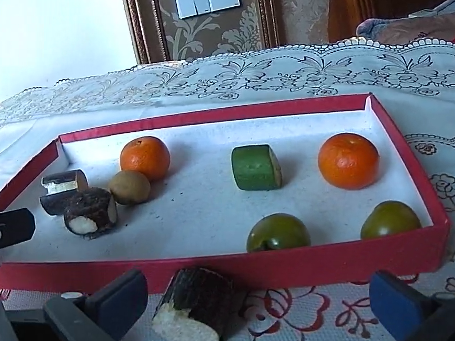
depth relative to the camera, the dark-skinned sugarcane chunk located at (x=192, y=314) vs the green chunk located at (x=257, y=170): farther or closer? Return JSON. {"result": "closer"}
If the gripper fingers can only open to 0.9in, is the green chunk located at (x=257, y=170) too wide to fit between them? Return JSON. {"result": true}
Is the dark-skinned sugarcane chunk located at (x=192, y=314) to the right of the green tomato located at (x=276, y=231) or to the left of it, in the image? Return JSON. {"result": "left"}
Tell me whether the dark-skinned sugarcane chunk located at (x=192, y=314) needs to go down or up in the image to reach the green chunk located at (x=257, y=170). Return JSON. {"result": "up"}
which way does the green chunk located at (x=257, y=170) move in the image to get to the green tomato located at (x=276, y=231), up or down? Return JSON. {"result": "down"}
